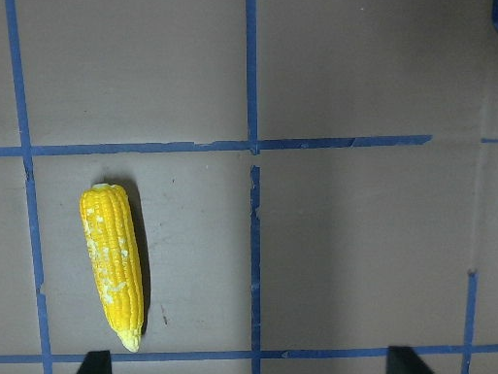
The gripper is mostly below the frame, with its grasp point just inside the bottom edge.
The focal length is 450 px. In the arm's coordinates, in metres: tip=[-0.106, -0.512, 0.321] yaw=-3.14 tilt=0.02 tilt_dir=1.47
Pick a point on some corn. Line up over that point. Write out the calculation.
Corn: at (105, 208)
Where the gripper would land: (224, 210)
Gap right in the picture ~ -0.117 m
Gap up in the picture ~ 0.011 m
Picture right, in the arm's axes = (cos(yaw), sin(yaw)) = (cos(-3.14), sin(-3.14)) = (-1.000, -0.002)
Picture up, in the arm's axes = (-sin(yaw), cos(yaw)) = (0.002, -1.000)
Move = gap right * picture right + gap up * picture up = -0.117 * (-1.000, -0.002) + 0.011 * (0.002, -1.000) = (0.117, -0.011) m
Target = tip + move = (-0.106, -0.512) + (0.117, -0.011) = (0.011, -0.523) m
Distance to move = sqrt(0.117**2 + (-0.011)**2) = 0.118 m
Lined up to begin with (within 0.02 m)? 0.118 >= 0.02, so no
